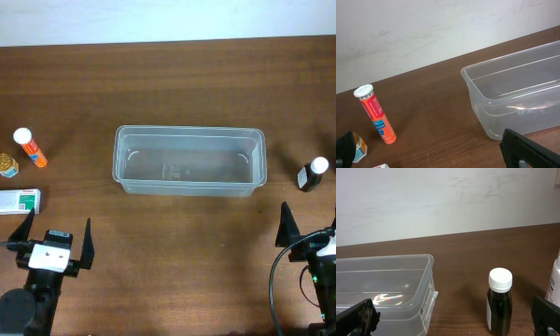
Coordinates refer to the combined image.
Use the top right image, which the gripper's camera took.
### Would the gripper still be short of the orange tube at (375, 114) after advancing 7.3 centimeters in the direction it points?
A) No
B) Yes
B)

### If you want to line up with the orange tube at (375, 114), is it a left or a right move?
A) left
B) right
A)

